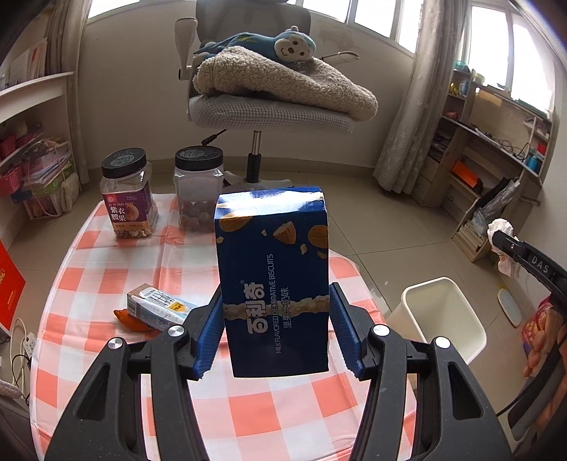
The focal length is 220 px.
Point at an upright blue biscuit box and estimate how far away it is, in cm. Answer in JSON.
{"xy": [275, 270], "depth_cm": 10.2}
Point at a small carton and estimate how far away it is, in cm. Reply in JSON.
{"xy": [158, 307], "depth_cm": 24.2}
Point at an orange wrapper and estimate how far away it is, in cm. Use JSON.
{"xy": [129, 317], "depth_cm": 24.5}
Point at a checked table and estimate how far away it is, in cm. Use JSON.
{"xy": [106, 248], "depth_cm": 35.3}
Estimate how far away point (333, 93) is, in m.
0.477
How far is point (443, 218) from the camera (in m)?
1.354
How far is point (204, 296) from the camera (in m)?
0.330
